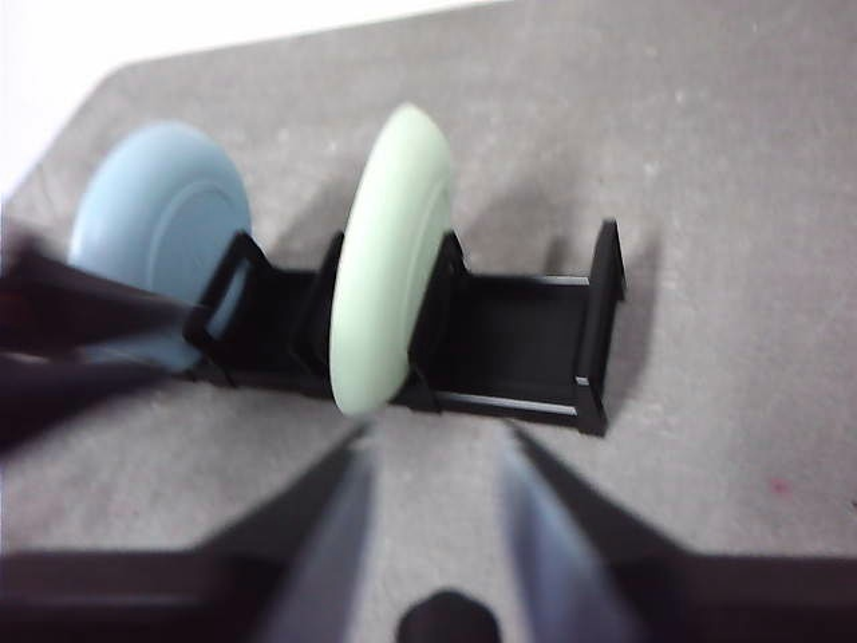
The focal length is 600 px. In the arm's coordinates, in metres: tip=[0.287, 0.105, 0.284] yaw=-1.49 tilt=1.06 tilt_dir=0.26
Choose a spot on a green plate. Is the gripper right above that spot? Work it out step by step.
Green plate: pixel (390, 261)
Spot straight below the gripper: below the picture
Error right in the picture ≈ -0.057 m
Error up in the picture ≈ 0.159 m
Picture right, in the arm's axes = (cos(yaw), sin(yaw)) = (cos(-1.49), sin(-1.49)) = (0.081, -0.997)
Picture up, in the arm's axes = (-sin(yaw), cos(yaw)) = (0.997, 0.081)
Move = error right × picture right + error up × picture up = -0.057 × (0.081, -0.997) + 0.159 × (0.997, 0.081) = (0.154, 0.070) m
Target = tip + move = (0.287, 0.105) + (0.154, 0.070) = (0.441, 0.175) m
Distance to move = √(0.154² + 0.070²) = 0.169 m
Lined up (within 0.02 m)? 0.169 ≥ 0.02, so no
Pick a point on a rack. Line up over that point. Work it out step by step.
Rack: pixel (529, 336)
Spot straight below the gripper: below the picture
Error right in the picture ≈ -0.007 m
Error up in the picture ≈ 0.212 m
Picture right, in the arm's axes = (cos(yaw), sin(yaw)) = (cos(-1.49), sin(-1.49)) = (0.081, -0.997)
Picture up, in the arm's axes = (-sin(yaw), cos(yaw)) = (0.997, 0.081)
Move = error right × picture right + error up × picture up = -0.007 × (0.081, -0.997) + 0.212 × (0.997, 0.081) = (0.211, 0.024) m
Target = tip + move = (0.287, 0.105) + (0.211, 0.024) = (0.498, 0.129) m
Distance to move = √(0.211² + 0.024²) = 0.212 m
Lined up before moving (within 0.02 m)? 0.212 ≥ 0.02, so no
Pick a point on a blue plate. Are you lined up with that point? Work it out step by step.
Blue plate: pixel (154, 221)
Spot straight below the gripper: below the picture
Error right in the picture ≈ -0.232 m
Error up in the picture ≈ 0.248 m
Picture right, in the arm's axes = (cos(yaw), sin(yaw)) = (cos(-1.49), sin(-1.49)) = (0.081, -0.997)
Picture up, in the arm's axes = (-sin(yaw), cos(yaw)) = (0.997, 0.081)
Move = error right × picture right + error up × picture up = -0.232 × (0.081, -0.997) + 0.248 × (0.997, 0.081) = (0.228, 0.251) m
Target = tip + move = (0.287, 0.105) + (0.228, 0.251) = (0.515, 0.356) m
Distance to move = √(0.228² + 0.251²) = 0.339 m
Lined up (within 0.02 m)? 0.339 ≥ 0.02, so no
